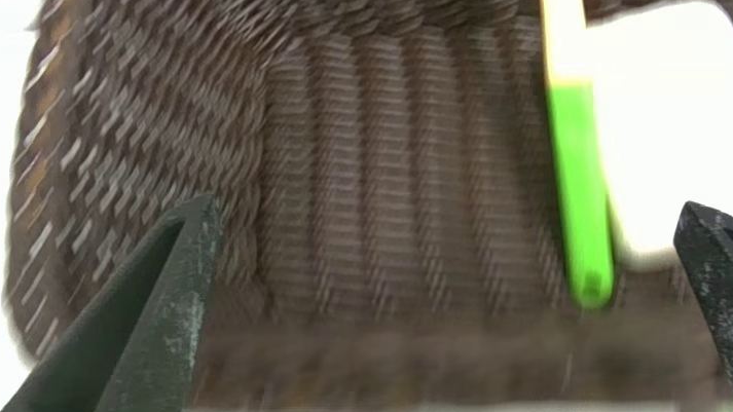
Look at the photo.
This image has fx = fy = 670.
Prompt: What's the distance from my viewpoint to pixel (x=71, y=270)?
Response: Approximately 17.9cm.

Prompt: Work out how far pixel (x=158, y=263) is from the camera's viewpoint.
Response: Roughly 10.3cm from the viewpoint.

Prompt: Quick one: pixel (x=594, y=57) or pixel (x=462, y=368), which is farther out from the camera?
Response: Pixel (x=594, y=57) is more distant.

